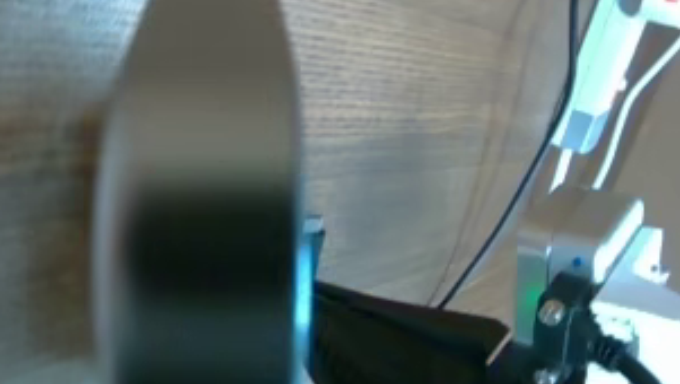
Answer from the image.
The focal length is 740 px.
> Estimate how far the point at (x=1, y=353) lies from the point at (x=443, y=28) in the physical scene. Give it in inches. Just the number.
8.5
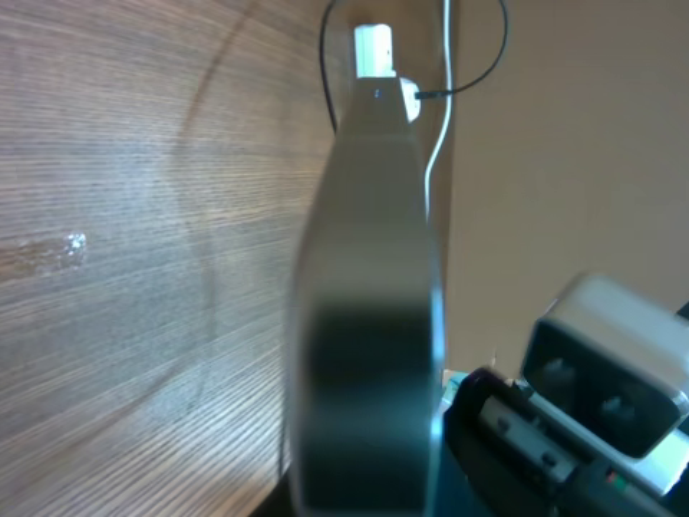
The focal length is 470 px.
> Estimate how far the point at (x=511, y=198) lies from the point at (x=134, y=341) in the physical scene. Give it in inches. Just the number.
28.0
